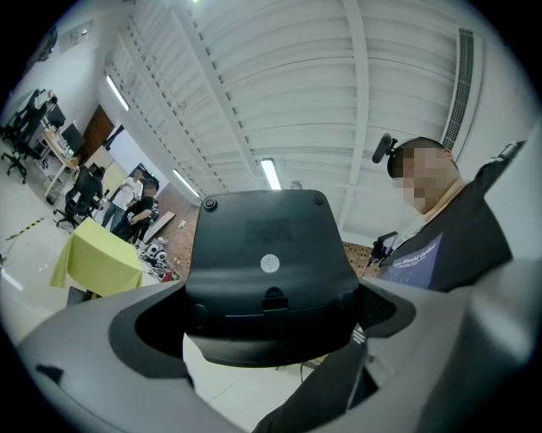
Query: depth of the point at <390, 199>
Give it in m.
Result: around 1.6 m
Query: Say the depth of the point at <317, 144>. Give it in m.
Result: around 1.5 m
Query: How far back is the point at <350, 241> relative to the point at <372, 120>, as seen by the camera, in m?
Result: around 1.6 m
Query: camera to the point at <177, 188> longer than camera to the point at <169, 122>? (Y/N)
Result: Y
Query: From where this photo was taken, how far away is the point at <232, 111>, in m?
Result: around 1.5 m
